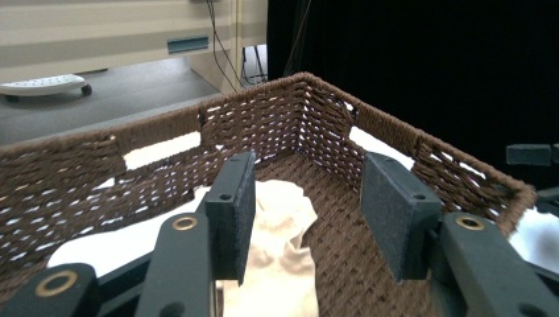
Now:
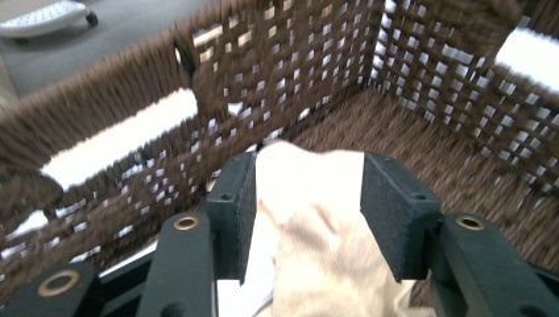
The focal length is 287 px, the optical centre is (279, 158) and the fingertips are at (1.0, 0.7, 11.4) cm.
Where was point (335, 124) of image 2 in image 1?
[274, 169]
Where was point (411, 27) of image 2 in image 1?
[315, 121]
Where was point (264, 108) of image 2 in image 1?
[234, 151]
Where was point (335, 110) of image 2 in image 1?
[275, 162]
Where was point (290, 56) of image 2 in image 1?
[251, 126]
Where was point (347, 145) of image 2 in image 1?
[281, 179]
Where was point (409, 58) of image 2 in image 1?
[315, 137]
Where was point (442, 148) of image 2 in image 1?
[332, 187]
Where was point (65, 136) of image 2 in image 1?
[142, 141]
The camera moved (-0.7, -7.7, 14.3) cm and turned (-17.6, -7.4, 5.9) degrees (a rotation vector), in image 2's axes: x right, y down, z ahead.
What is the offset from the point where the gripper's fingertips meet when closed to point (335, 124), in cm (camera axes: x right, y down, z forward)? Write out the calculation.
Match in image 1: (274, 169)
Lens distortion: small
Without the rotation = (274, 169) rotated by (17.6, 7.4, -5.9) degrees = (308, 77)
Disparity in y = 77 − 124 = -47 px
Pixels from centre = 77 − 158 = -81 px
Depth = (focal length × move down − pixels from centre × move ahead) / disparity = (287 × (-7.7) − (-81) × 14.3) / (-47) = (-2209.9 − (-1158.3)) / (-47) = -1051.6 / (-47) = 22.4 cm
Right of the camera = (x − centre x) × depth / focal length = (335 − 279) × 22.4 / 287 = 4.4 cm
Down from the camera = (y − centre y) × depth / focal length = (124 − 158) × 22.4 / 287 = -2.7 cm
Offset = (right, down, depth) − fingertips = (4.4, -2.7, 22.4) − (1.0, 0.7, 11.4) = (3.4, -3.4, 11.0) cm
Would the fingertips close on that exact spot? no
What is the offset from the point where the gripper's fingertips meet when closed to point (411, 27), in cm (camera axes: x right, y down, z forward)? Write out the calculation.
Match in image 1: (315, 121)
Lens distortion: small
Without the rotation = (315, 121) rotated by (17.6, 7.4, -5.9) degrees = (350, 16)
Disparity in x = 350 − 411 = -61 px
Pixels from centre = 350 − 279 = 71 px
Depth = (focal length × move right − pixels from centre × move ahead) / disparity = (287 × (-0.7) − 71 × 14.3) / (-61) = (-200.9 − 1015.3) / (-61) = -1216.2 / (-61) = 19.9 cm
Right of the camera ≈ 9.3 cm
Down from the camera ≈ -9.3 cm
Offset = (right, down, depth) − fingertips = (9.3, -9.3, 19.9) − (1.0, 0.7, 11.4) = (8.3, -10.0, 8.5) cm
Would the fingertips close on that exact spot? no
